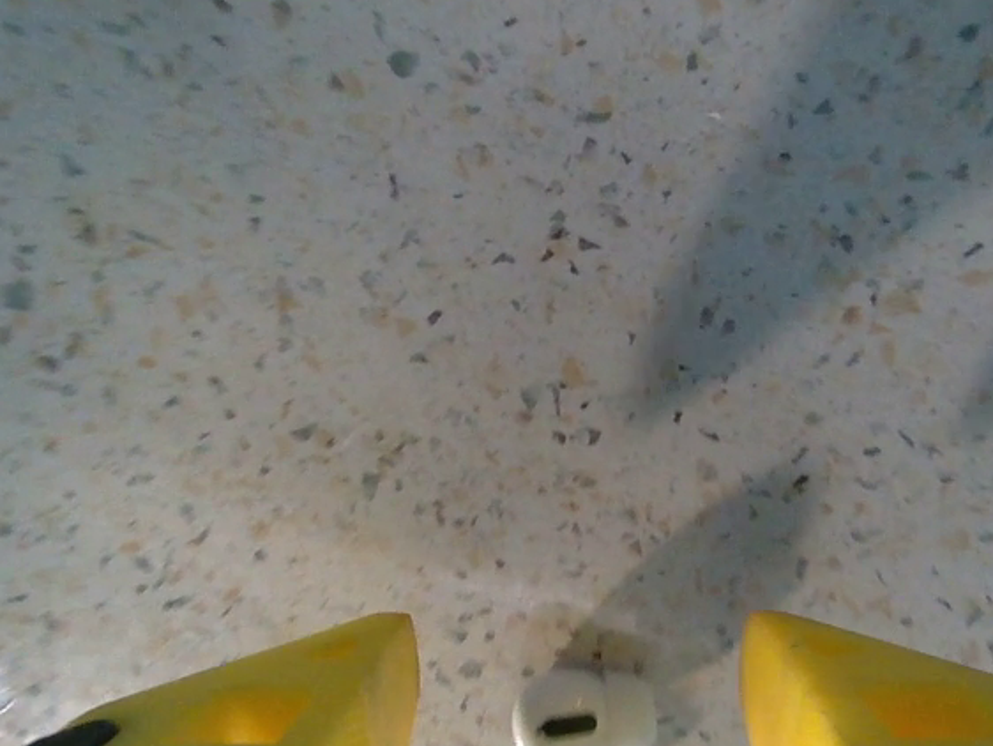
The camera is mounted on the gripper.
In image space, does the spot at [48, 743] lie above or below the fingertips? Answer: Below.
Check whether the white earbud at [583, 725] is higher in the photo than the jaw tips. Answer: No.
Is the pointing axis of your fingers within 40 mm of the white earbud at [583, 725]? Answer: Yes.
